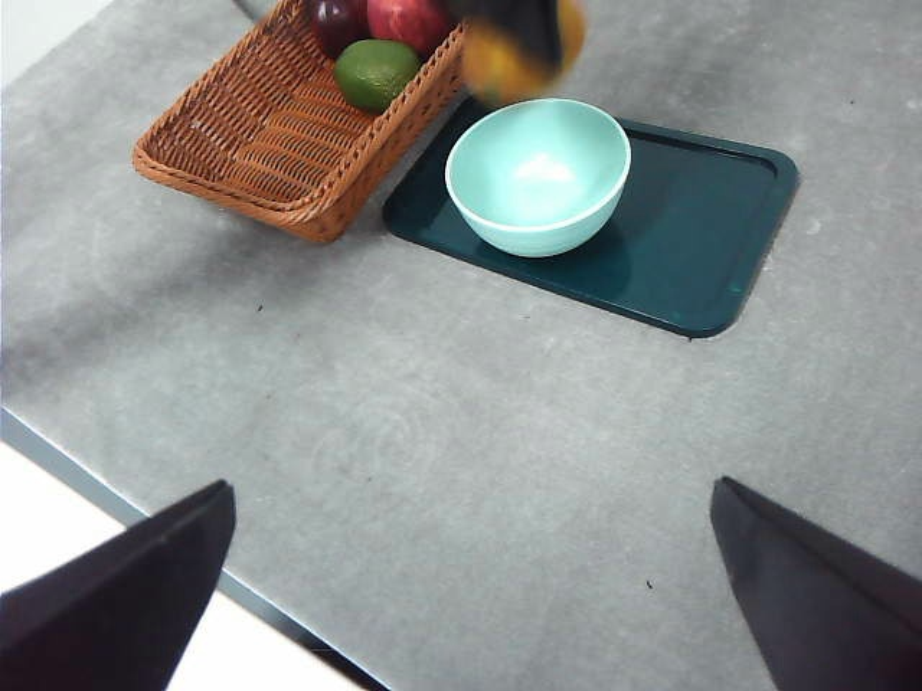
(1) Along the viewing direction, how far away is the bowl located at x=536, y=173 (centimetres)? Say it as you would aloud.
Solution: Forty-seven centimetres
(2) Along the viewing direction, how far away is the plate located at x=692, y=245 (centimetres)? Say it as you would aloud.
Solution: Forty-three centimetres
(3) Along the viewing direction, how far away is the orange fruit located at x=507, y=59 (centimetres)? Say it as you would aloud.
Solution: Thirty-one centimetres
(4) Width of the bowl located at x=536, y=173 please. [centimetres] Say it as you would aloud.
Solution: Twelve centimetres
